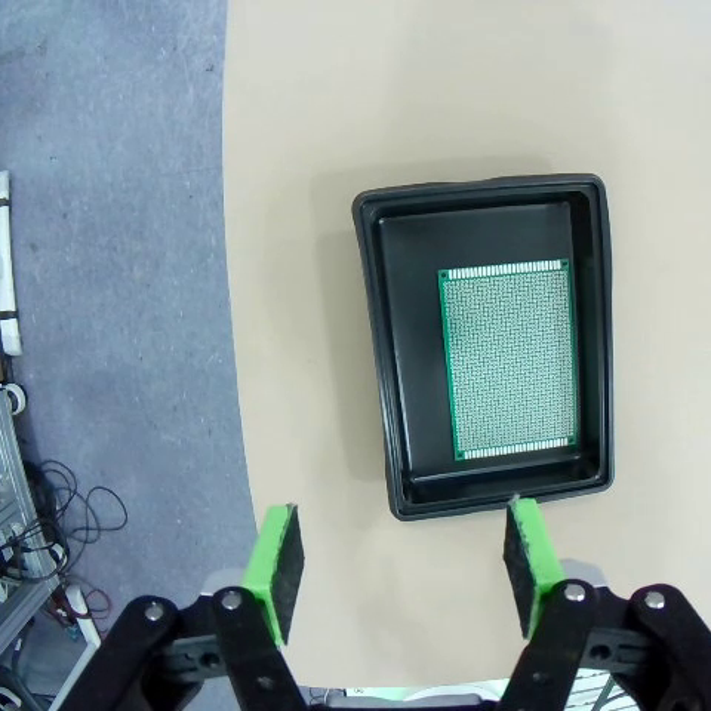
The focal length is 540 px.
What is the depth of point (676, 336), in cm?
32.2
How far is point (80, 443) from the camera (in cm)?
124.7
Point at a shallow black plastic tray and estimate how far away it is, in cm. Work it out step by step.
Location: (418, 230)
Opposite edges: (375, 356), (610, 327)
Size in the image = sqrt((610 - 375)**2 + (356 - 327)**2) = 237 px
Actual size ~ 13.4 cm
Depth = focal length * actual size / size in the image = 540 * 13.4 / 237 = 30.5 cm
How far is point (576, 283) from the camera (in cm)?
30.4
